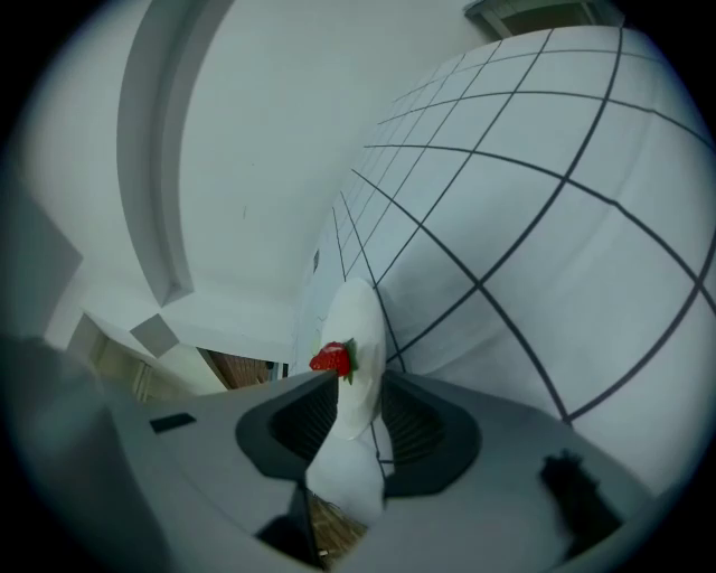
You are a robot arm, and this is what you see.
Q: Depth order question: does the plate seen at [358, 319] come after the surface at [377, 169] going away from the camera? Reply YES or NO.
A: NO
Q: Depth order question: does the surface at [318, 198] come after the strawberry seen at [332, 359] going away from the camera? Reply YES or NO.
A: YES
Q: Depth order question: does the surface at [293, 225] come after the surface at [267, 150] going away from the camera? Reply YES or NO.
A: YES
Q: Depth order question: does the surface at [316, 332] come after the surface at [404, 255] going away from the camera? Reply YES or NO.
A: YES
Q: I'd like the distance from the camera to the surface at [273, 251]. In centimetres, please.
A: 62.2 centimetres
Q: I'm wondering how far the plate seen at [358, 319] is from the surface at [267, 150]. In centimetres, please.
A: 53.5 centimetres
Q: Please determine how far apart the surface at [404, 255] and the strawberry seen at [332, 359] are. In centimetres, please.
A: 10.5 centimetres
